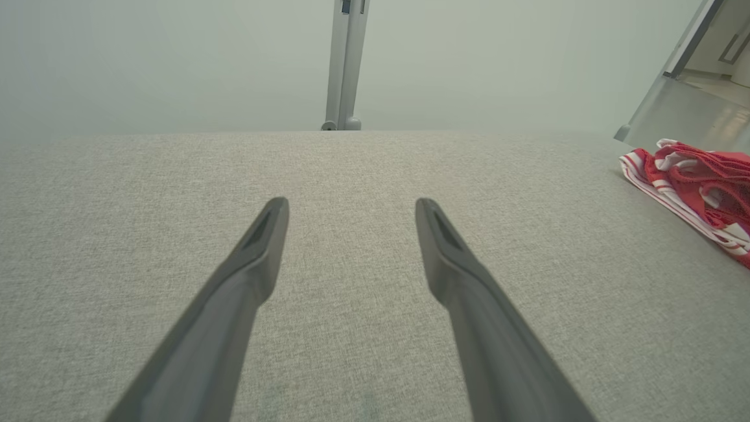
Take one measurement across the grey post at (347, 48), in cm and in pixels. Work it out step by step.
Actual size ≈ 7.0 cm
Edge pixels: (330, 47), (362, 50)
Size in the image = sqrt((362 - 330)^2 + (50 - 47)^2) = 32 px
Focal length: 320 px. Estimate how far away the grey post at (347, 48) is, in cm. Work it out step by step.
Distance = focal length * actual size / size in the image = 320 * 7.0 / 32 = 70.0 cm
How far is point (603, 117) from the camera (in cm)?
96.6
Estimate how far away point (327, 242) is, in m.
0.238
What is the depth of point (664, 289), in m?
0.245
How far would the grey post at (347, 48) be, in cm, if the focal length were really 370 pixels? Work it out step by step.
Distance = focal length * actual size / size in the image = 370 * 7.0 / 32 = 80.9 cm
